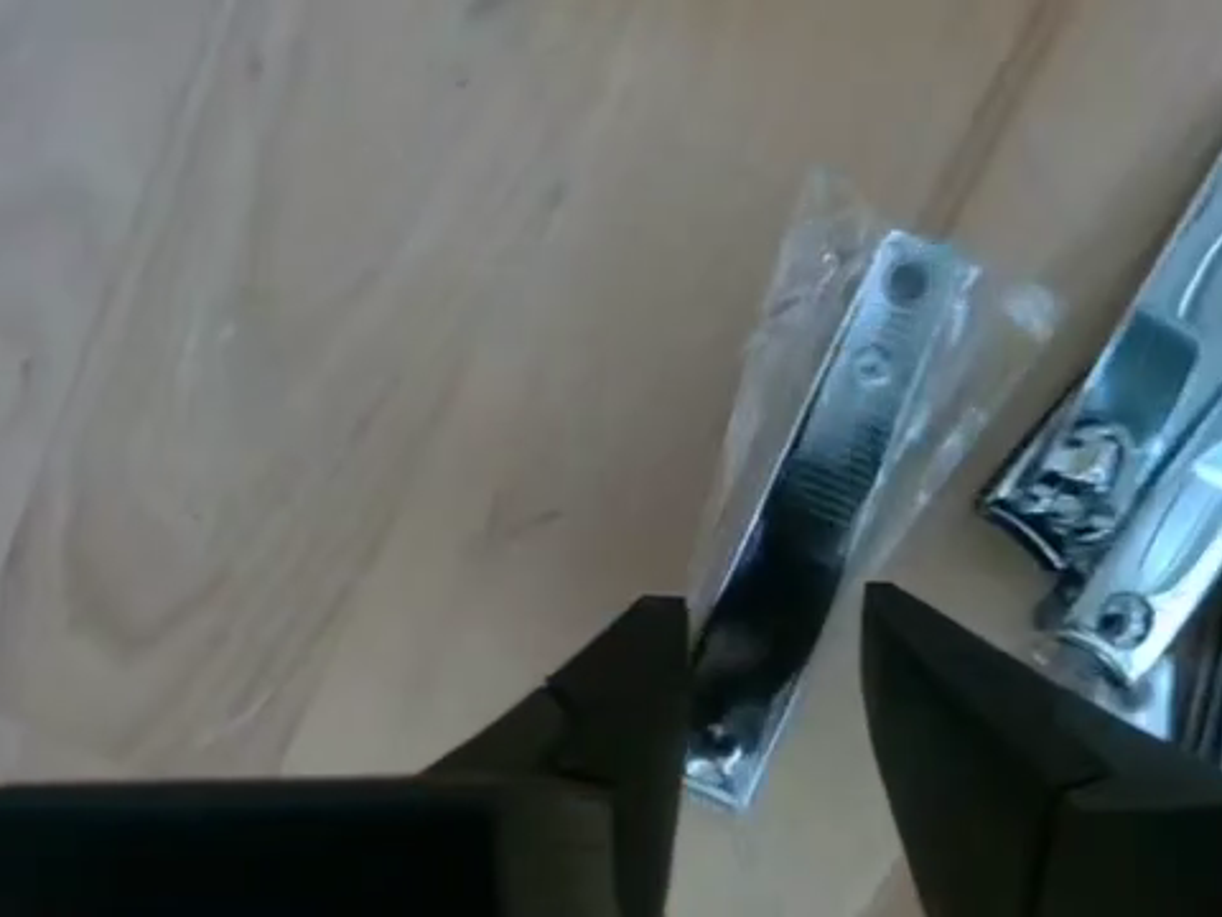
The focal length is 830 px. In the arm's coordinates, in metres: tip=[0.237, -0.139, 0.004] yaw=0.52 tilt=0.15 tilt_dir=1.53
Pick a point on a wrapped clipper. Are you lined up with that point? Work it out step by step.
Wrapped clipper: at (815, 497)
Where the gripper would land: (765, 598)
Gap right in the image ≈ 0.007 m
Gap up in the image ≈ 0.014 m
Image right, in the arm's axes = (cos(yaw), sin(yaw)) = (cos(0.52), sin(0.52)) = (0.868, 0.497)
Image up, in the arm's axes = (-sin(yaw), cos(yaw)) = (-0.497, 0.868)
Move = gap right × image right + gap up × image up = 0.007 × (0.868, 0.497) + 0.014 × (-0.497, 0.868) = (-0.001, 0.016) m
Goal = tip + move = (0.237, -0.139) + (-0.001, 0.016) = (0.236, -0.123) m
Length of the move = √((-0.001)² + 0.016²) = 0.016 m
Lined up (within 0.02 m)? 0.016 < 0.02, so yes
